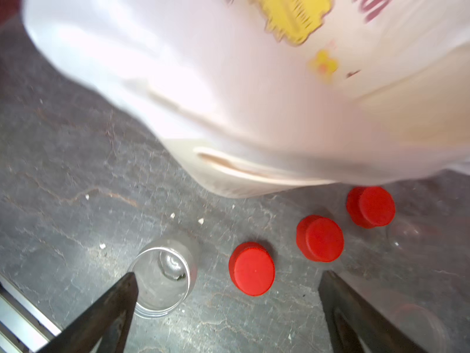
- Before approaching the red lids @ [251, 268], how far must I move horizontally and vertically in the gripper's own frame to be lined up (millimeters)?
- 36 mm right and 166 mm down.
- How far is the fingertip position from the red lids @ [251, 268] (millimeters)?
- Roughly 223 mm.
